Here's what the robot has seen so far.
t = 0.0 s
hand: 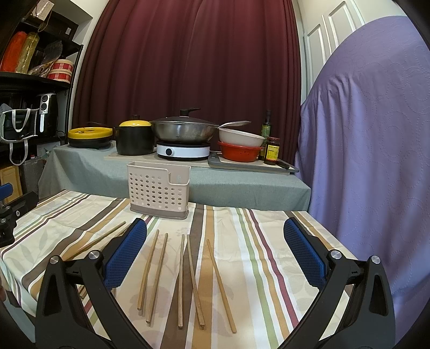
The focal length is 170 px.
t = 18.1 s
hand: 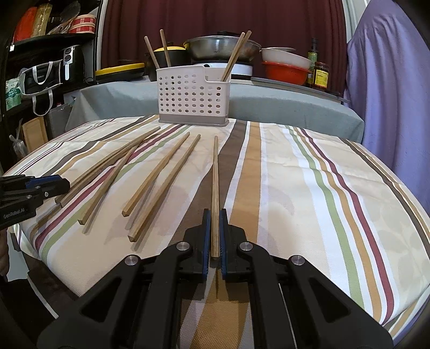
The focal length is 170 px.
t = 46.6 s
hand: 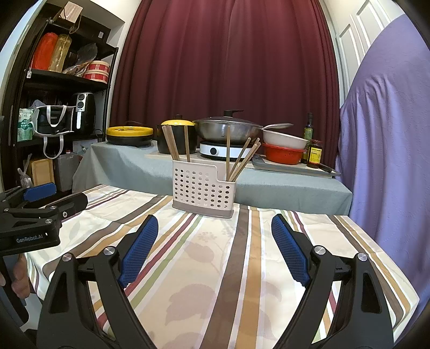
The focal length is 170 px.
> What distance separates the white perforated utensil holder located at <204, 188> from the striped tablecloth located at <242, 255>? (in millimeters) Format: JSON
{"result_mm": 212}
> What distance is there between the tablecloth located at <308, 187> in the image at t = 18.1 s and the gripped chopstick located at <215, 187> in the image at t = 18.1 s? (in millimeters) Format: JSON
{"result_mm": 112}
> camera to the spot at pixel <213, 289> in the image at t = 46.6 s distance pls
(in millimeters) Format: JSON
{"result_mm": 207}
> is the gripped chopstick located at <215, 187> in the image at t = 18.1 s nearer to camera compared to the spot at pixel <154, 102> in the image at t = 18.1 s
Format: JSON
{"result": true}
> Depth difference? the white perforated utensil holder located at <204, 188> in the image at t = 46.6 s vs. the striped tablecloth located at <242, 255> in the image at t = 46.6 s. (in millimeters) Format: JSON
{"result_mm": 152}
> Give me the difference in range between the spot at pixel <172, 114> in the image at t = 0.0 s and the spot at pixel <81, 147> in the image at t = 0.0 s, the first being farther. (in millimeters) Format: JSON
{"result_mm": 438}
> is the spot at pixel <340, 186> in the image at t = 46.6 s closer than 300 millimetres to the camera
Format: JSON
{"result": false}
